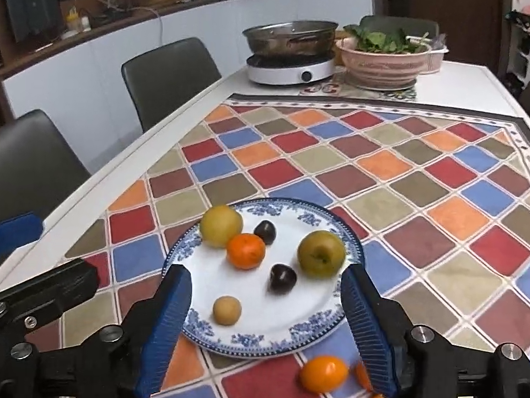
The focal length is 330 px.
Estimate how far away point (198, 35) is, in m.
1.575
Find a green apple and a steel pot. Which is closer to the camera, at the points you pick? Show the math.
Green apple: pixel (320, 254), depth ~ 29.9 cm
Steel pot: pixel (303, 38), depth ~ 69.8 cm
Depths: 29.9 < 69.8
Answer: green apple
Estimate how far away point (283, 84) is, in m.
0.787
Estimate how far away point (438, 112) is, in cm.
61.8
